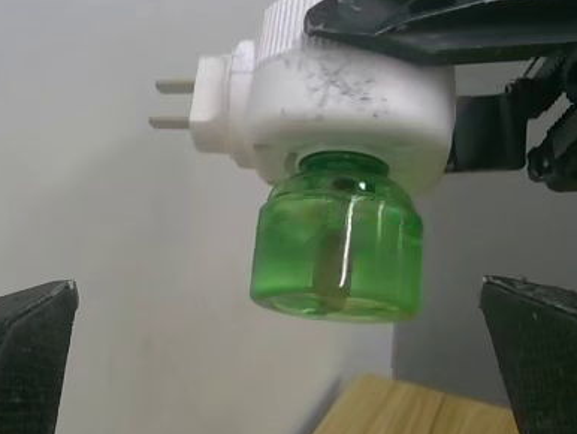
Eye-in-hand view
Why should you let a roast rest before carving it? Resting helps the meat hold on to its juices, so it stays moist when carved.
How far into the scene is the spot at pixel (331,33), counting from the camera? 4.9 inches
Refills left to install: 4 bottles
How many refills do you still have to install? 4 bottles
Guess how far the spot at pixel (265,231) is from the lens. 5.2 inches
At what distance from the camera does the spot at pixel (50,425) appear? 3.3 inches
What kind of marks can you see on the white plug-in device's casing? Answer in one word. Scuffs
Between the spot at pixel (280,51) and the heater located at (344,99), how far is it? 0.7 inches
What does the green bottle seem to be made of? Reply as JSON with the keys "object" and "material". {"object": "green bottle", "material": "clear plastic"}
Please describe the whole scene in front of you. A white plug-in device with two flat metal prongs and a translucent green bottle underneath is being held up by a dark gripper. Behind it are plain pale grey walls, and a light wooden surface shows at the bottom. More dark gripper parts appear at the left and right edges.
